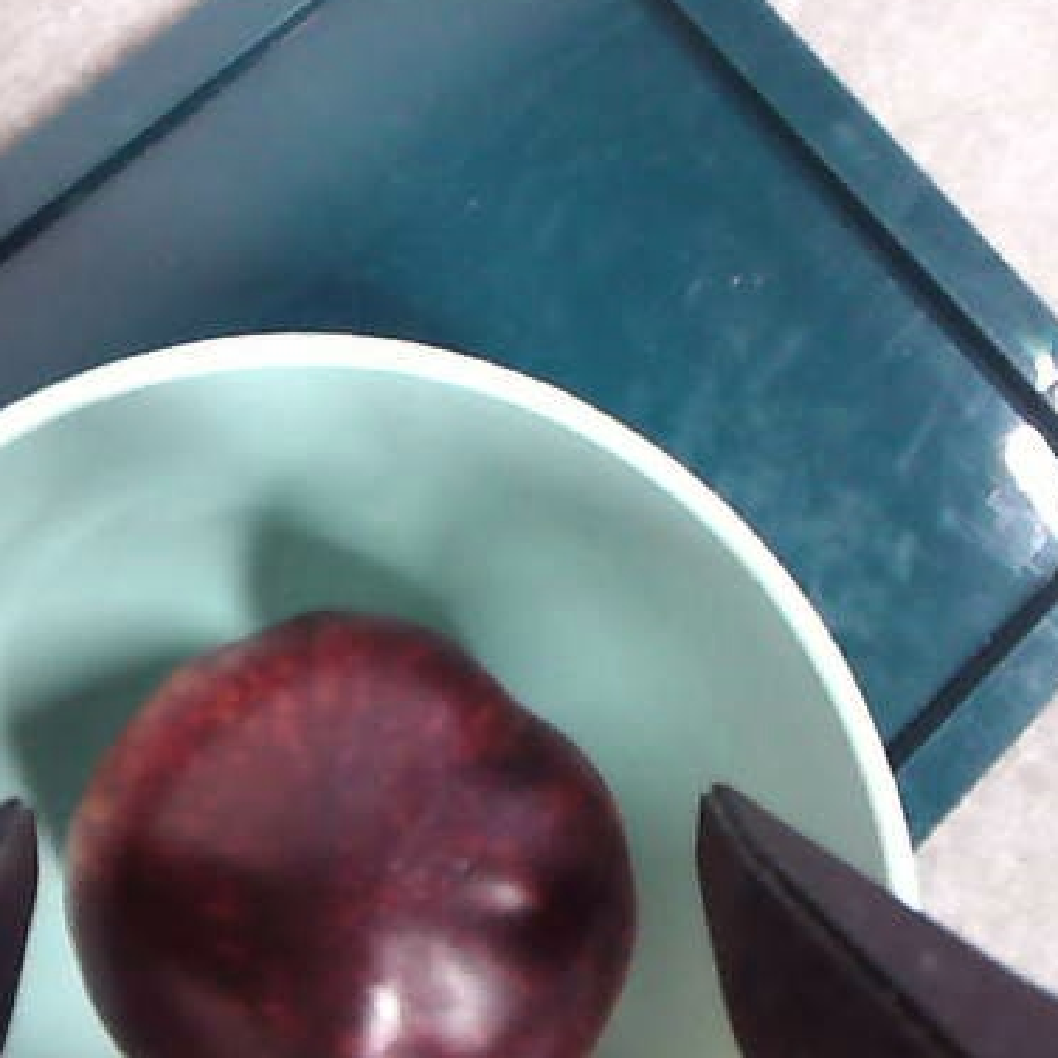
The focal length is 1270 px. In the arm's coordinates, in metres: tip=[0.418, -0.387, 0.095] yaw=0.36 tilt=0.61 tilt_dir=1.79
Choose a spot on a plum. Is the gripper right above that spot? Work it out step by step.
Plum: pixel (353, 904)
Going straight down, the gripper lands at: (383, 829)
Gap right in the picture: about -0.002 m
Gap up in the picture: about -0.007 m
Picture right, in the arm's axes = (cos(yaw), sin(yaw)) = (cos(0.36), sin(0.36)) = (0.936, 0.352)
Picture up, in the arm's axes = (-sin(yaw), cos(yaw)) = (-0.352, 0.936)
Move = gap right * picture right + gap up * picture up = -0.002 * (0.936, 0.352) + (-0.007) * (-0.352, 0.936) = (0.001, -0.007) m
Goal = tip + move = (0.418, -0.387) + (0.001, -0.007) = (0.419, -0.394) m
Length of the move = sqrt(0.001^2 + (-0.007)^2) = 0.007 m
Lined up (within 0.02 m)? 0.007 < 0.02, so yes
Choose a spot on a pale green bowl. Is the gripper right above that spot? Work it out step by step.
Pale green bowl: pixel (299, 451)
Going straight down, the gripper lands at: (383, 829)
Gap right in the picture: about -0.008 m
Gap up in the picture: about 0.045 m
Picture right, in the arm's axes = (cos(yaw), sin(yaw)) = (cos(0.36), sin(0.36)) = (0.936, 0.352)
Picture up, in the arm's axes = (-sin(yaw), cos(yaw)) = (-0.352, 0.936)
Move = gap right * picture right + gap up * picture up = -0.008 * (0.936, 0.352) + 0.045 * (-0.352, 0.936) = (-0.023, 0.039) m
Goal = tip + move = (0.418, -0.387) + (-0.023, 0.039) = (0.395, -0.348) m
Length of the move = sqrt((-0.023)^2 + 0.039^2) = 0.045 m
Lined up (within 0.02 m)? 0.045 >= 0.02, so no
